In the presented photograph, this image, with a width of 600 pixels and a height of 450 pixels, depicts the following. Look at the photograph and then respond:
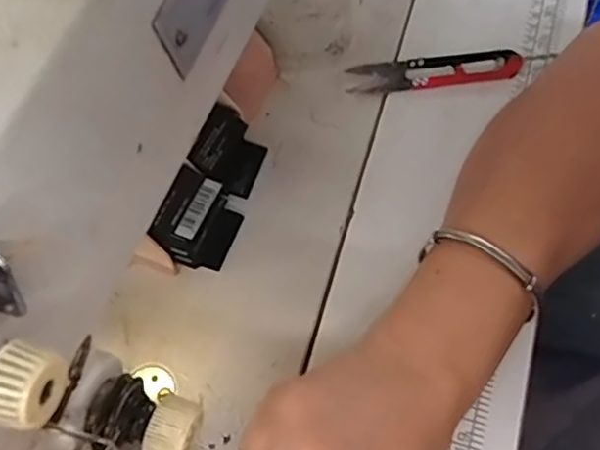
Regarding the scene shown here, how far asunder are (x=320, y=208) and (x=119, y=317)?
0.124 metres

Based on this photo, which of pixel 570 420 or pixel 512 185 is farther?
pixel 570 420

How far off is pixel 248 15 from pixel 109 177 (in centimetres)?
8.1

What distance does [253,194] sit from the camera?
0.358m

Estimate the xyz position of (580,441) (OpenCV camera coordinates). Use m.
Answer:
(0.202, 0.156, 0.431)

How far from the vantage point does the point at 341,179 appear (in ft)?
1.181

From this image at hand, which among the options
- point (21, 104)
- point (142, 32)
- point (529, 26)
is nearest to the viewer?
point (21, 104)

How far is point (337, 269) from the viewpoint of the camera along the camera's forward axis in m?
0.339

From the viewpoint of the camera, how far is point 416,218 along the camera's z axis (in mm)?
341

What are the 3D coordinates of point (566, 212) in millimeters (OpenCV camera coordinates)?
(124, -6, 278)

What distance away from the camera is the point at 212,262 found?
1.109 ft

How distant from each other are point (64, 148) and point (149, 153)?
3.1 centimetres

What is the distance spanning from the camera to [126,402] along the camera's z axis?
0.193m

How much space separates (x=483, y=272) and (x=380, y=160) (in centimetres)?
10.9

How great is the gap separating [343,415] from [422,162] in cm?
16.8

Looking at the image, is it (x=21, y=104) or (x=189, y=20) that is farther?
(x=189, y=20)

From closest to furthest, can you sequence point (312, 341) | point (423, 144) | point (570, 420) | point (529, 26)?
point (312, 341), point (423, 144), point (529, 26), point (570, 420)

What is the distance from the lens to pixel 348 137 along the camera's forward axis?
0.369 m

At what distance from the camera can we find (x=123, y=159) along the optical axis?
16.0 centimetres

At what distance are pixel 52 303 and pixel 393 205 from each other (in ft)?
0.749

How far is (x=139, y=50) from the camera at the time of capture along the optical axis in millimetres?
157

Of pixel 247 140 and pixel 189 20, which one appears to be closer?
pixel 189 20

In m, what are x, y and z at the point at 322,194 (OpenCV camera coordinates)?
(0.013, -0.018, 0.356)
